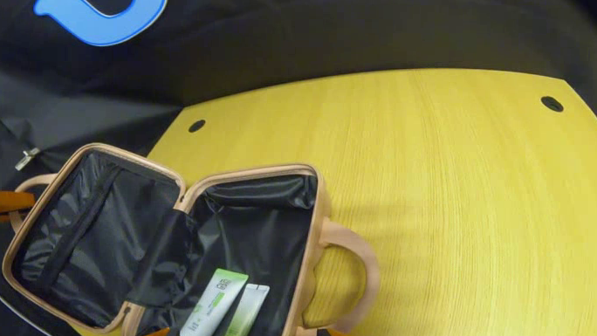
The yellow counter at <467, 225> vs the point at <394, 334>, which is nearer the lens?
point at <394, 334>
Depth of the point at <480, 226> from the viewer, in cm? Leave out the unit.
29
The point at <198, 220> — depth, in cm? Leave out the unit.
41
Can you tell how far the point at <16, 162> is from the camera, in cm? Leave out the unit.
50
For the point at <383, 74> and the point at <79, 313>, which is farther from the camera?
point at <383, 74>
